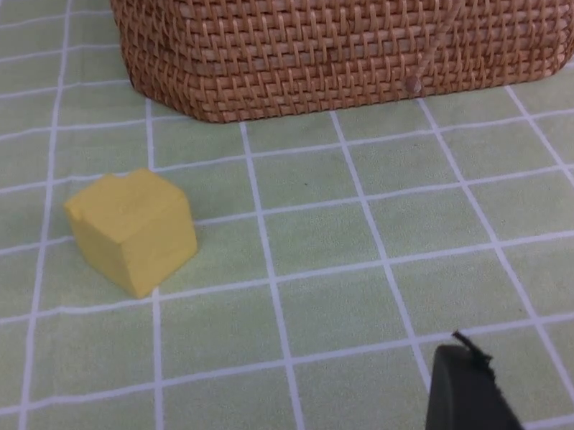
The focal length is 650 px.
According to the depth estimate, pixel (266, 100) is 0.33 metres from the camera.
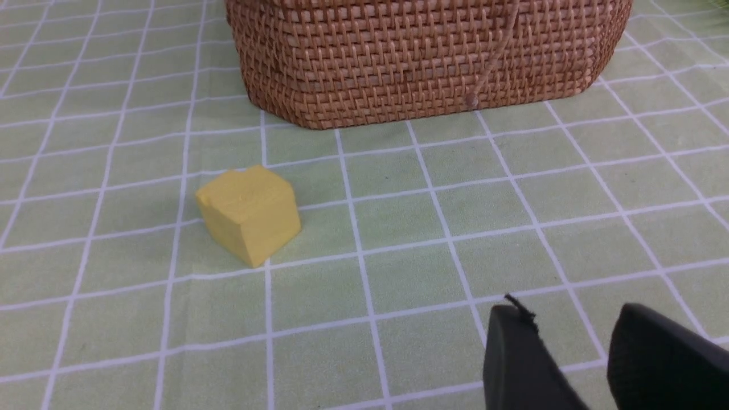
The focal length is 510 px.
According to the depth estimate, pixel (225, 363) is 0.23 metres from the camera.
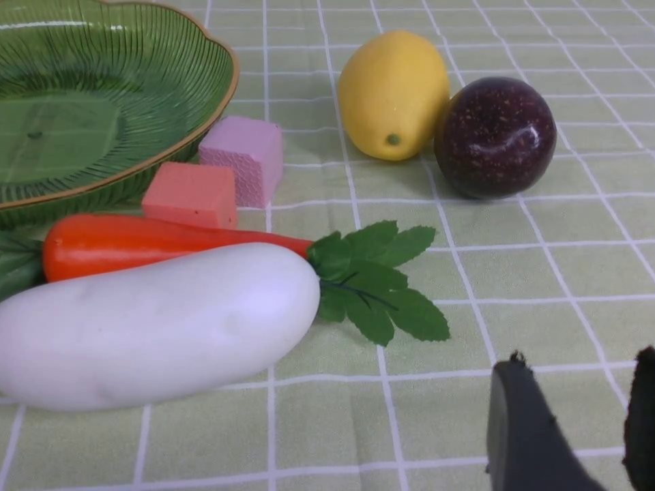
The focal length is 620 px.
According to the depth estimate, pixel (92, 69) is 0.44 metres from the camera.
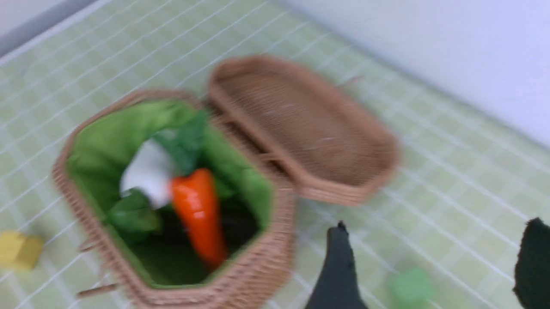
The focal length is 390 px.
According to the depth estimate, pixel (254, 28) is 0.76 metres from the camera.
